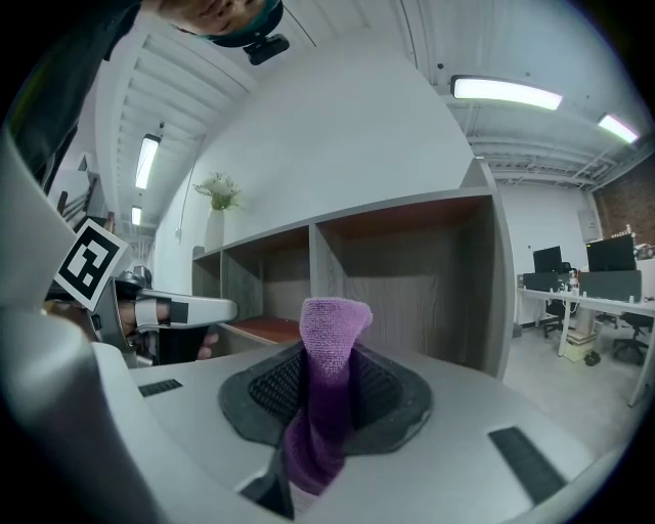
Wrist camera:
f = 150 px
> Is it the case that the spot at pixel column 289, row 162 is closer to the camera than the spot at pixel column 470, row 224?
no
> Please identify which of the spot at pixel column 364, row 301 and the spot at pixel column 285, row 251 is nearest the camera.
The spot at pixel column 364, row 301 is closer.
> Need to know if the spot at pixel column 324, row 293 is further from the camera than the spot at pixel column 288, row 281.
no
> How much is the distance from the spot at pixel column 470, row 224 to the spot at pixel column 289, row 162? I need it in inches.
That's roughly 21.0 in.
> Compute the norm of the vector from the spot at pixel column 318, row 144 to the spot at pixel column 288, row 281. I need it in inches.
roughly 17.0 in
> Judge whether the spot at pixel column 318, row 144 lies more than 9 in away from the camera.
yes
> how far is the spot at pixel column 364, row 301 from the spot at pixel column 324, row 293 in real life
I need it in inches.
Best guess: 4.7 in.
